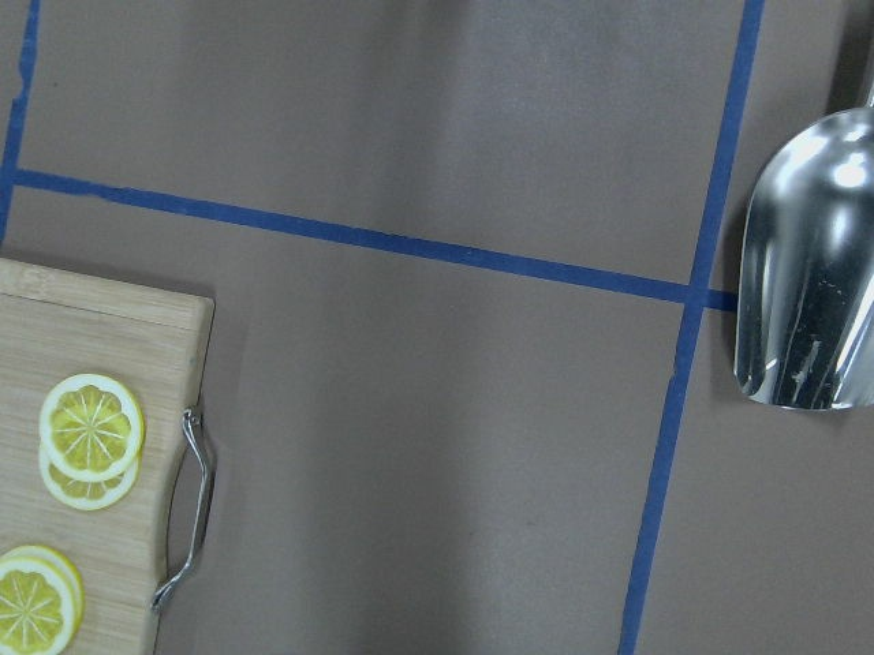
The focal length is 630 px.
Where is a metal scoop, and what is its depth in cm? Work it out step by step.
Location: (809, 272)
Edges: (803, 130), (803, 408)
Size in the image = 408 − 130 = 278 px
Actual size ≈ 13.9 cm
Depth = focal length × actual size / size in the image = 630 × 13.9 / 278 = 31.5 cm
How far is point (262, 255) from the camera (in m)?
0.36
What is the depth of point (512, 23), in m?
0.35
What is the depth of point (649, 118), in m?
0.34
